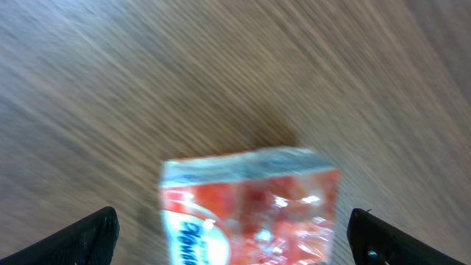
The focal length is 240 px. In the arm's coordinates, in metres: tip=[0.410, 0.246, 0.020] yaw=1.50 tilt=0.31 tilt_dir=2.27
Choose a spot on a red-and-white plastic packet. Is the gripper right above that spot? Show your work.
Red-and-white plastic packet: pixel (249, 210)
Where the gripper would land: (229, 210)
Gap right in the image ≈ 0.008 m
Gap up in the image ≈ 0.000 m
Image right, in the arm's axes = (cos(yaw), sin(yaw)) = (cos(1.50), sin(1.50)) = (0.071, 0.997)
Image up, in the arm's axes = (-sin(yaw), cos(yaw)) = (-0.997, 0.071)
Move = gap right · image right + gap up · image up = 0.008 · (0.071, 0.997) + 0.000 · (-0.997, 0.071) = (0.001, 0.008) m
Goal = tip + move = (0.410, 0.246) + (0.001, 0.008) = (0.411, 0.254) m
Distance to move = √(0.001² + 0.008²) = 0.008 m
Lined up (within 0.02 m)? 0.008 < 0.02, so yes
